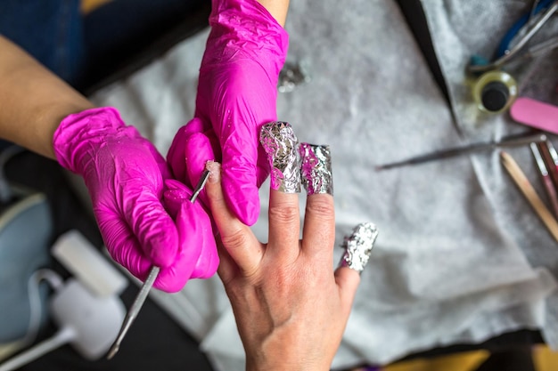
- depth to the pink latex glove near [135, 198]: 43 cm.
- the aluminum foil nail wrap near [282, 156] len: 4 cm.
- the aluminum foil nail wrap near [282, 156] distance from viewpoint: 43 cm.
